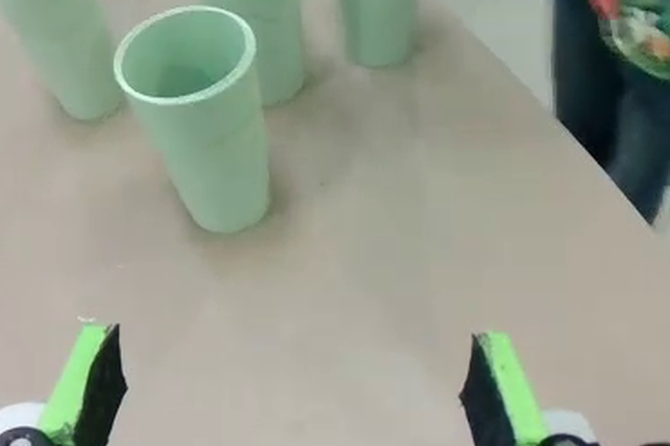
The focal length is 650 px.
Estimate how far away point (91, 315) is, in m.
0.47
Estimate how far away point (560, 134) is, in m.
0.51
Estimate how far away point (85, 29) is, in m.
0.53
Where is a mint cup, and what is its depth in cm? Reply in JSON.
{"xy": [185, 65], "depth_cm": 45.5}
